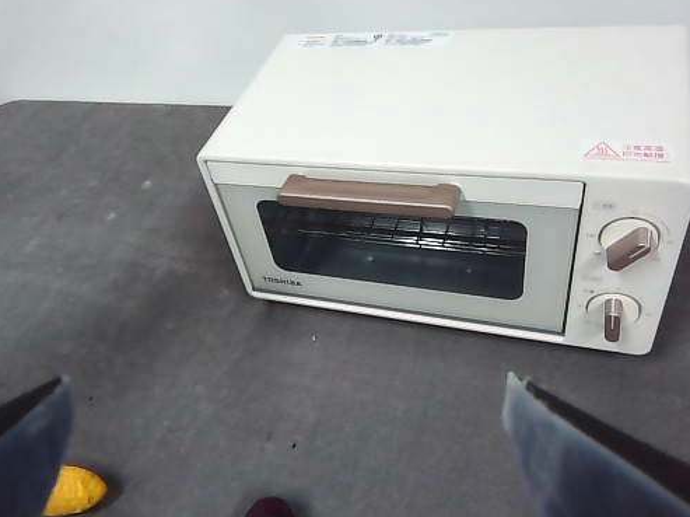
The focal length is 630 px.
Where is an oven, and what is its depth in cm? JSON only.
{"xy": [456, 189], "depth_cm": 44.6}
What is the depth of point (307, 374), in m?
0.59
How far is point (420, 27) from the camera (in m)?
0.77
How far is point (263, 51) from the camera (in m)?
0.87
